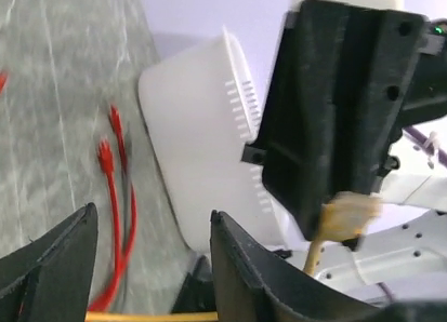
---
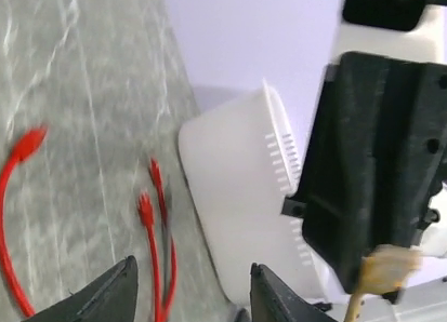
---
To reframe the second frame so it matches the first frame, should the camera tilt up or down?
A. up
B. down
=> B
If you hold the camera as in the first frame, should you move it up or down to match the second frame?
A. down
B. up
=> B
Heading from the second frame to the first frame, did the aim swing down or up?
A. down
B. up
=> A
